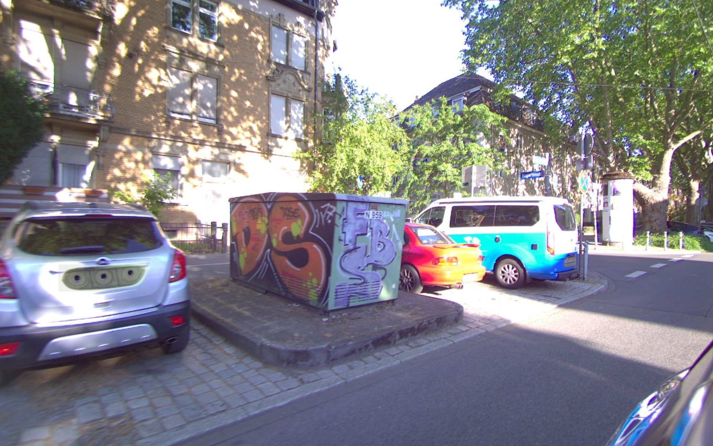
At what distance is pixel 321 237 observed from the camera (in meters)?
4.92

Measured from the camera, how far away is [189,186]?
1592cm

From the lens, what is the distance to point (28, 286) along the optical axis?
2.98 meters

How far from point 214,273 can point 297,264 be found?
15.0 ft

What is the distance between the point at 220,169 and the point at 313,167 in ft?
16.3

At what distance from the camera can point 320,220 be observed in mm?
4858

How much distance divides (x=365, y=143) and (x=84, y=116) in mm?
11079

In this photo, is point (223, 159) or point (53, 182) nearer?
point (53, 182)

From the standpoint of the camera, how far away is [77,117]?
12.4 m

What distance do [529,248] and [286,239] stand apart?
5.60 metres

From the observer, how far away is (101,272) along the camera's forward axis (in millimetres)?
3306

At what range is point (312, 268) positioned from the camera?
5073 millimetres

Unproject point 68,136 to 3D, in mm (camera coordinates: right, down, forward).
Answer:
(-10314, -2974, 13126)

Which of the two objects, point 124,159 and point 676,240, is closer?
point 124,159

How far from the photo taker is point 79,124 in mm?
12981

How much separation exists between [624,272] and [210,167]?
16.0m

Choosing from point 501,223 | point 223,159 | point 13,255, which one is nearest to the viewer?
point 13,255

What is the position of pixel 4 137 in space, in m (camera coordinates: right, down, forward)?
(-8.29, -1.93, 8.63)

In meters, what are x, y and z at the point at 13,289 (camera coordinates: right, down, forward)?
(-2.76, 0.51, 2.96)

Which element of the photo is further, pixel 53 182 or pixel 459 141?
pixel 459 141

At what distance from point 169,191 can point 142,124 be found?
134 inches

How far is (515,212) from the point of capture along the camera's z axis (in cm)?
882

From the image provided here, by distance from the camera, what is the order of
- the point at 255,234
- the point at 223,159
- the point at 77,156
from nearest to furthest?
the point at 255,234 → the point at 77,156 → the point at 223,159
